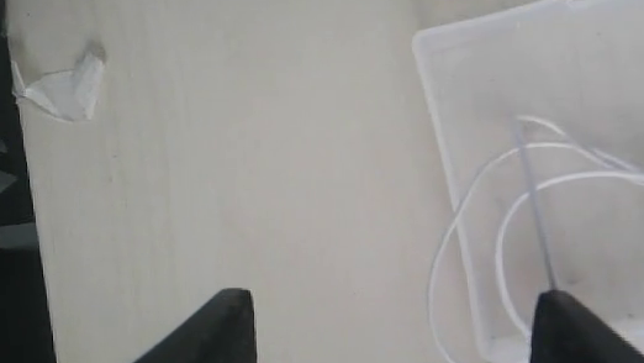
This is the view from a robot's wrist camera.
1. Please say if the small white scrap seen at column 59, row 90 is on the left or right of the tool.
Left.
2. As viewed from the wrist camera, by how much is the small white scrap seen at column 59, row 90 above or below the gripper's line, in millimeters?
19 mm up.
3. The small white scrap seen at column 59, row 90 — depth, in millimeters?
225 mm.
